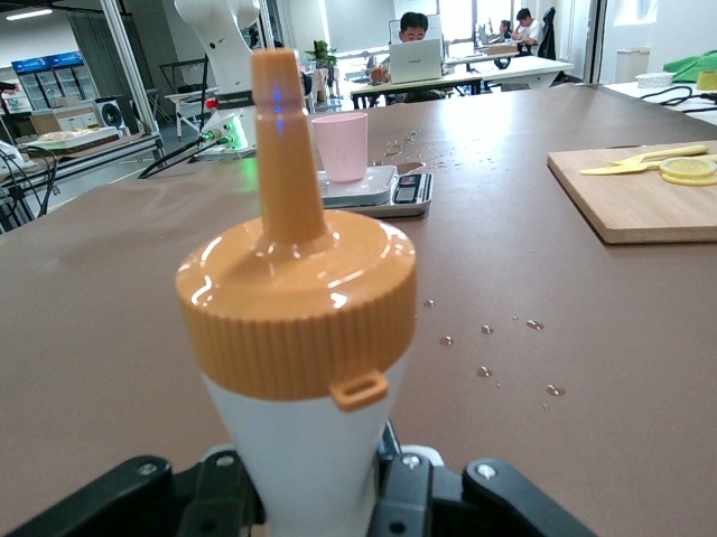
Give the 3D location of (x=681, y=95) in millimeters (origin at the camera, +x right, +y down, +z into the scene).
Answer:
(814, -445, 1091)

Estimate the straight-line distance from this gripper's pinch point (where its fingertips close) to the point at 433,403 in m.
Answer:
0.12

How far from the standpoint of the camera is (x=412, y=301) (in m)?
0.08

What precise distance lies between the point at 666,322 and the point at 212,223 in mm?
556

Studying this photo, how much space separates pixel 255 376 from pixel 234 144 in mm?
1143

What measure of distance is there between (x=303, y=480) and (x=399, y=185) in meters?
0.56

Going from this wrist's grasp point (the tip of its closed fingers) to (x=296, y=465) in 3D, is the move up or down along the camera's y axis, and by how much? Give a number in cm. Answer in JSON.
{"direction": "up", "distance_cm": 1.9}

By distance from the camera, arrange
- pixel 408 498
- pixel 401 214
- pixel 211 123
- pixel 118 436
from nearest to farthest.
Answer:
pixel 408 498
pixel 118 436
pixel 401 214
pixel 211 123

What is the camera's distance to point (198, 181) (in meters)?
0.89

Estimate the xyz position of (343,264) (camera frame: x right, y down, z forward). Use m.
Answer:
(-0.003, -0.001, 0.077)

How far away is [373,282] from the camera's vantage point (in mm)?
74

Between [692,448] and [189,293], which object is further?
[692,448]

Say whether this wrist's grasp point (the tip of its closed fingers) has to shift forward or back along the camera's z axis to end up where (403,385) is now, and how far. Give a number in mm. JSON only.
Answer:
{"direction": "forward", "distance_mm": 117}

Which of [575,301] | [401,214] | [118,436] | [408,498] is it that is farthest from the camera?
[401,214]

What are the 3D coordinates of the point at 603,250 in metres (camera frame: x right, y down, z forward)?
(0.231, -0.020, 0.412)

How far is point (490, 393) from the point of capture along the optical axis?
0.27 m

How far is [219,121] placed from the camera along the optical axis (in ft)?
3.61

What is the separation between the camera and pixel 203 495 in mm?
99

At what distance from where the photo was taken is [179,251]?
1.794 ft

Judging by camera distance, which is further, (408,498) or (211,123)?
(211,123)

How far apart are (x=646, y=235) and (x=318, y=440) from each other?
0.43 meters

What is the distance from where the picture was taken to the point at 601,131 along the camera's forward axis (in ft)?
2.80

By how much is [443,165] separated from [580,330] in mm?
522

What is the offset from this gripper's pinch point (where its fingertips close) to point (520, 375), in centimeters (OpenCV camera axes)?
(11.2, 0.7, 11.1)

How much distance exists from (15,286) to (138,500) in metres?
0.55

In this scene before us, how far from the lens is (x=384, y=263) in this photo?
0.08 metres

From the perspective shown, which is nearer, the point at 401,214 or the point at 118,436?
the point at 118,436
